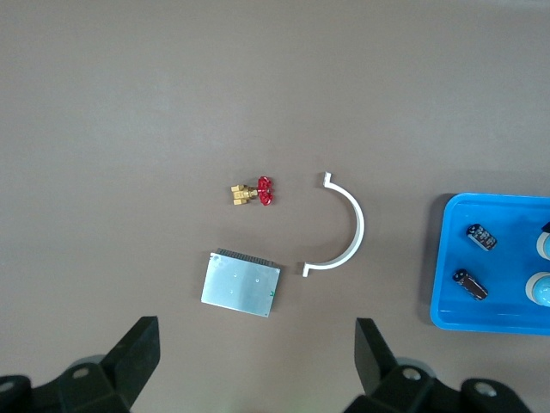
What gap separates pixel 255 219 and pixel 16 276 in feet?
1.600

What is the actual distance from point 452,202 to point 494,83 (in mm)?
226

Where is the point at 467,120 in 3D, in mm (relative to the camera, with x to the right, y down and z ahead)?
(344, -162, 601)

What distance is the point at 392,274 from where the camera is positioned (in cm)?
64.6

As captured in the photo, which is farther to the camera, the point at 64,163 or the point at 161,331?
the point at 161,331

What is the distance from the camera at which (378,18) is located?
0.577 meters

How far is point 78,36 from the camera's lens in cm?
58.5

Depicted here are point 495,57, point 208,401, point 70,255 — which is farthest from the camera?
point 208,401

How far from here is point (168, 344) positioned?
0.672 m

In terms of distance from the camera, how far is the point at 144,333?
136 mm

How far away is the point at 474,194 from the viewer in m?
0.590

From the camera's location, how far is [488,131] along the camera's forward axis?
0.604 m

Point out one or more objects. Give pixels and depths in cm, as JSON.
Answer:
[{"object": "bench", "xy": [128, 102], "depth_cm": 60.2}]

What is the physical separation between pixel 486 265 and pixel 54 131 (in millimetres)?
856

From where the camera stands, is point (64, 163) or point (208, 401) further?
point (208, 401)

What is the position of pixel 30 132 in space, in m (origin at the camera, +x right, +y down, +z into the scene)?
(-0.458, -0.145, 0.611)

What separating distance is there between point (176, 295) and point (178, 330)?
0.075 metres

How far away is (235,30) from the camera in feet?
1.910
